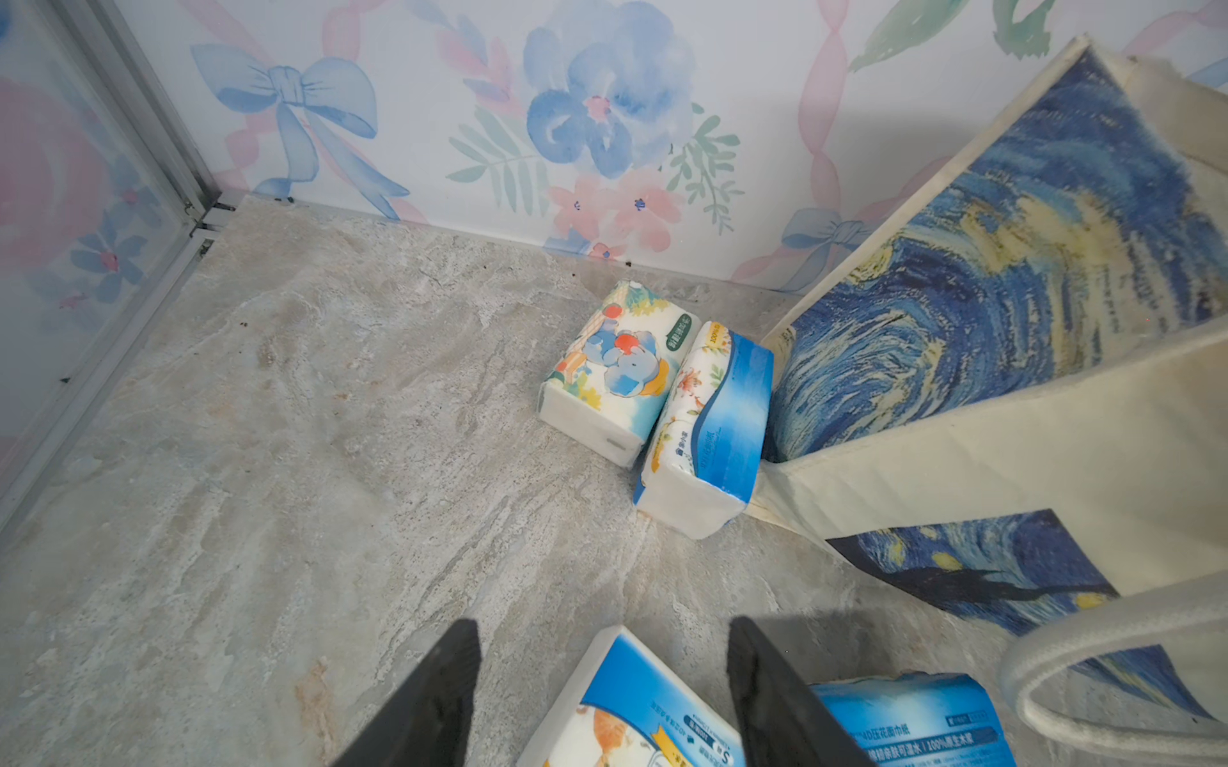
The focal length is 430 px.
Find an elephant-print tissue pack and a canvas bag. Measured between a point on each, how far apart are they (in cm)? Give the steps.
Elephant-print tissue pack: at (607, 385), depth ≈ 33.7 cm
Canvas bag: at (1033, 499), depth ≈ 20.0 cm
Difference across the image ≈ 20.5 cm
Depth difference = 33.7 − 20.0 = 13.7 cm
Total distance = √(difference across the image² + depth difference²) = √(20.5² + 13.7²) = 24.7 cm
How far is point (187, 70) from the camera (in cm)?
36.6
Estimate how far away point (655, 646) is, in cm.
30.6
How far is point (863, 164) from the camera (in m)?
0.425
